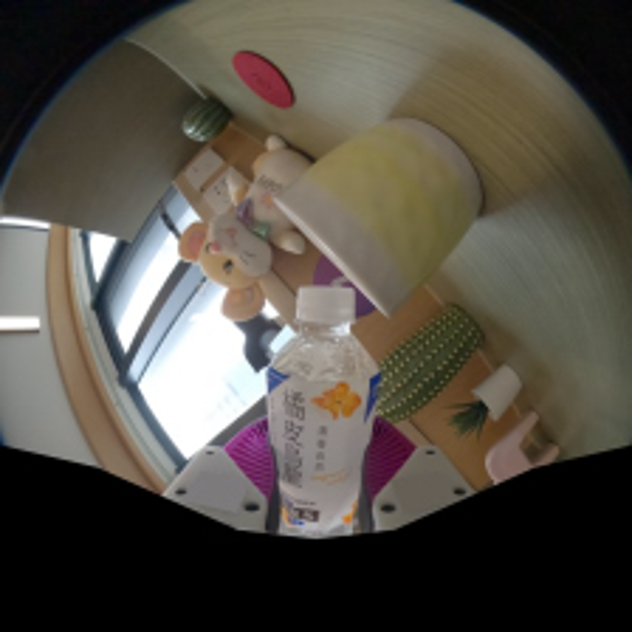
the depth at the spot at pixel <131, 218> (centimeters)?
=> 44.4 centimeters
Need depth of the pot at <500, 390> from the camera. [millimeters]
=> 229 millimeters
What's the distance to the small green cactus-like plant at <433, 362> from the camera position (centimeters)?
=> 26.5 centimeters
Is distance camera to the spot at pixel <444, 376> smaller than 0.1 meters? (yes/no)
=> No
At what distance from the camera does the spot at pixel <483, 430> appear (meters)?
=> 0.322 meters
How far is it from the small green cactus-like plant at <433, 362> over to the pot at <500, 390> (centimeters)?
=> 10.4 centimeters
